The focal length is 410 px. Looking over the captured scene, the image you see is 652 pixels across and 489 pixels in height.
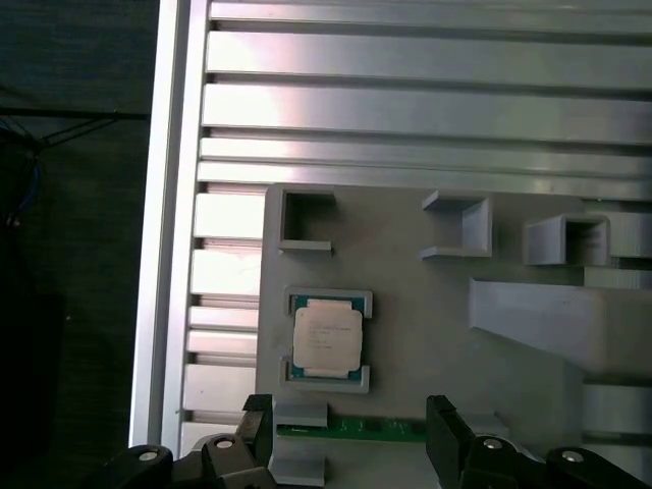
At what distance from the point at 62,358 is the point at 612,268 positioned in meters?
1.294

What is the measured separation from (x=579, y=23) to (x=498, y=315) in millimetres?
223

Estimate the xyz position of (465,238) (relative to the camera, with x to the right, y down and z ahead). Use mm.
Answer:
(93, -6, 267)

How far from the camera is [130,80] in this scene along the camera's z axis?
46.49 inches

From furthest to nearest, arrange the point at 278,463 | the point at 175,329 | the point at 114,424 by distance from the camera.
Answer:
the point at 114,424 → the point at 175,329 → the point at 278,463

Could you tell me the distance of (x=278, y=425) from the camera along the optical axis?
0.815 ft

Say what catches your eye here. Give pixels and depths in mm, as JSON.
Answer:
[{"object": "grey holder plate", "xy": [429, 307], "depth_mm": 271}, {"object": "cpu", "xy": [329, 339], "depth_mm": 256}, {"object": "green memory stick", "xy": [380, 431], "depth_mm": 250}]

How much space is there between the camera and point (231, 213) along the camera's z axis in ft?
0.935

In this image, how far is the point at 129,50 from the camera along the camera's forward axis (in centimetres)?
118.8

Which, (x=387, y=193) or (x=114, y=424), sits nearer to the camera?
(x=387, y=193)

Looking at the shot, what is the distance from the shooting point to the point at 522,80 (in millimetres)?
284

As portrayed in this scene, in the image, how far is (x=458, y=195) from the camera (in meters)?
0.237

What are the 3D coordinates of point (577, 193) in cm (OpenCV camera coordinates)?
(17.6, -3.9, 27.9)

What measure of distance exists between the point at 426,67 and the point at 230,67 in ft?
0.460

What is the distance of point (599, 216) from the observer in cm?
23.3

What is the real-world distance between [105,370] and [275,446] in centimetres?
104.9

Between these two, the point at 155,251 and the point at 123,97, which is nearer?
the point at 155,251

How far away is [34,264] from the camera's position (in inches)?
45.17
